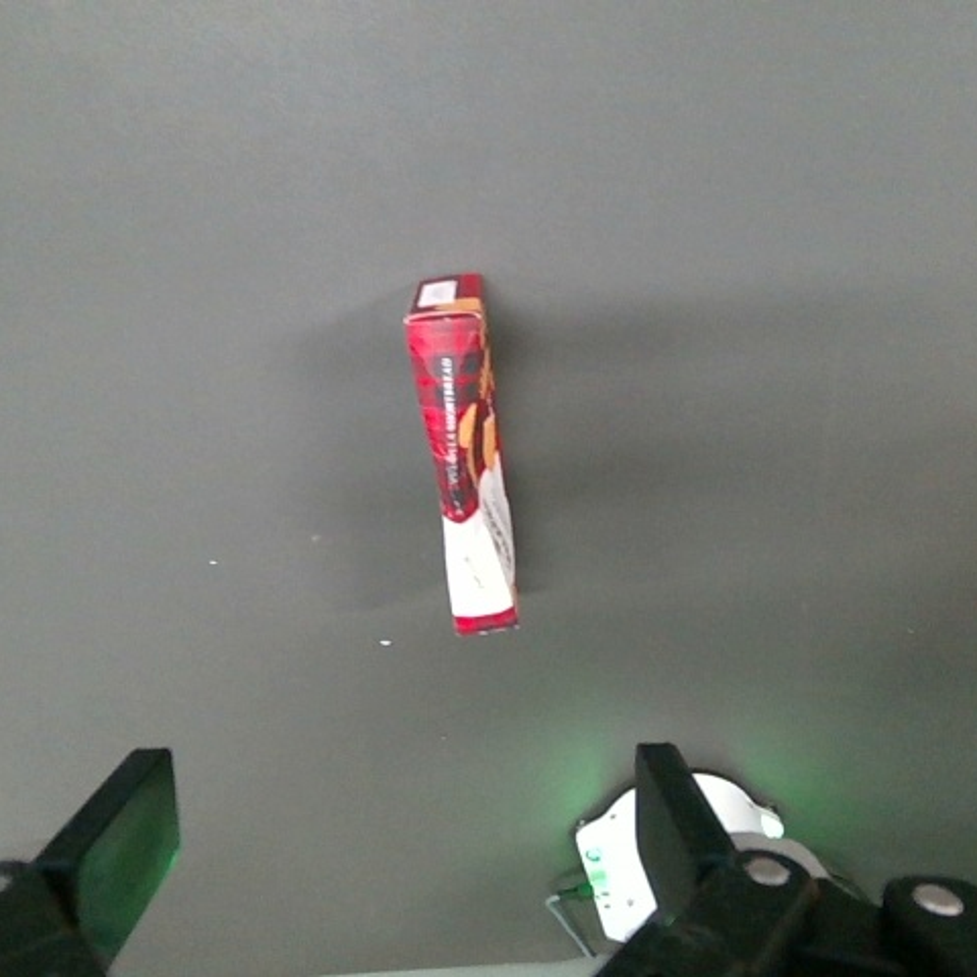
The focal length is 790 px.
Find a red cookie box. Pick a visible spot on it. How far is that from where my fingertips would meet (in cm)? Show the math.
Where the fingertips would meet: at (399, 752), depth ≈ 16.3 cm
Red cookie box: at (469, 452), depth ≈ 46.1 cm
Forward = object depth - fingertip depth = 46.1 - 16.3 = 29.8 cm
Right of the fingertips ≈ 1.9 cm
Down from the fingertips ≈ -7.9 cm
Distance = sqrt(forward^2 + right^2 + down^2) = sqrt(29.8^2 + 1.9^2 + (-7.9)^2) = 30.9 cm
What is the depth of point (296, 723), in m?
0.69
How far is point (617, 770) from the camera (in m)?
0.71
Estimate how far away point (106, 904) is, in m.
0.12
